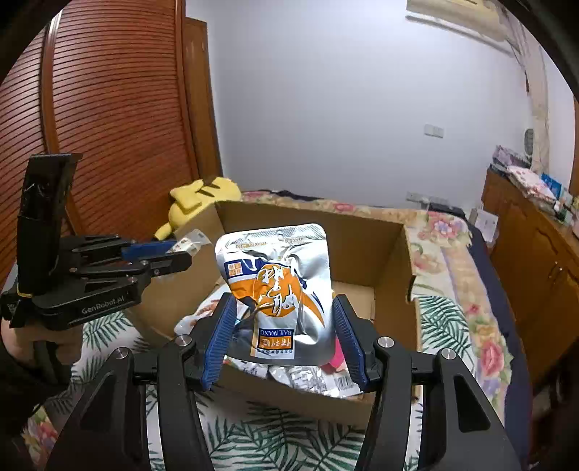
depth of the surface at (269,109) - 67.3 in
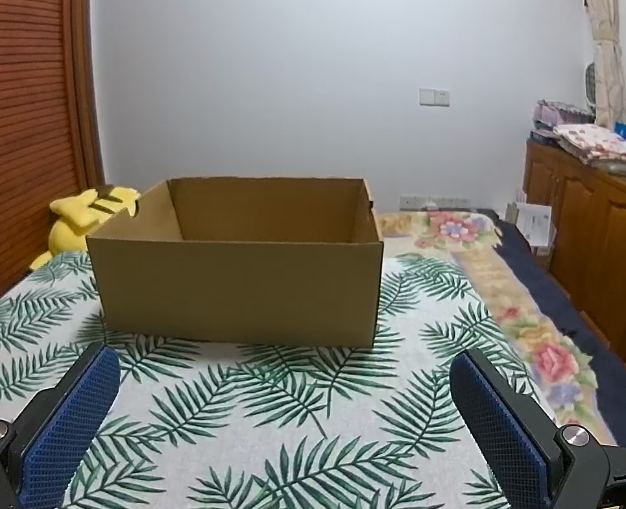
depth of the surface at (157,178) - 88.7 in
